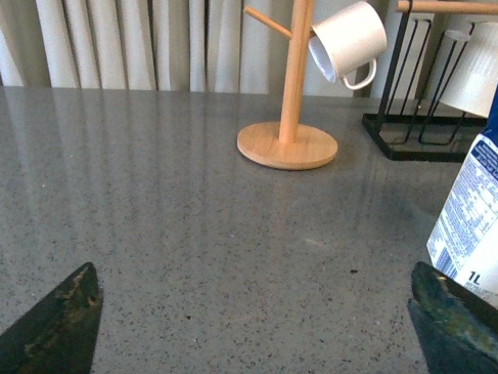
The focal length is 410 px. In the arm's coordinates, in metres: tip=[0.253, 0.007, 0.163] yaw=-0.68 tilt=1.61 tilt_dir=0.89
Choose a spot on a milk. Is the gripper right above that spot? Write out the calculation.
Milk: at (497, 188)
Going straight down, the gripper lands: below the picture
Error right in the picture ≈ 0.183 m
Error up in the picture ≈ 0.155 m
Picture right, in the arm's axes = (cos(yaw), sin(yaw)) = (cos(-0.68), sin(-0.68)) = (0.778, -0.629)
Picture up, in the arm's axes = (-sin(yaw), cos(yaw)) = (0.629, 0.778)
Move = error right × picture right + error up × picture up = 0.183 × (0.778, -0.629) + 0.155 × (0.629, 0.778) = (0.240, 0.005) m
Goal = tip + move = (0.253, 0.007) + (0.240, 0.005) = (0.493, 0.012) m
Length of the move = √(0.240² + 0.005²) = 0.240 m
Lined up (within 0.02 m)? 0.240 ≥ 0.02, so no
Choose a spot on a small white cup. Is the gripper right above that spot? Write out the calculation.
Small white cup: at (349, 42)
Going straight down, the gripper lands: below the picture
Error right in the picture ≈ 0.143 m
Error up in the picture ≈ 0.380 m
Picture right, in the arm's axes = (cos(yaw), sin(yaw)) = (cos(-0.68), sin(-0.68)) = (0.778, -0.629)
Picture up, in the arm's axes = (-sin(yaw), cos(yaw)) = (0.629, 0.778)
Move = error right × picture right + error up × picture up = 0.143 × (0.778, -0.629) + 0.380 × (0.629, 0.778) = (0.350, 0.206) m
Goal = tip + move = (0.253, 0.007) + (0.350, 0.206) = (0.603, 0.213) m
Length of the move = √(0.350² + 0.206²) = 0.406 m
Lined up (within 0.02 m)? 0.406 ≥ 0.02, so no
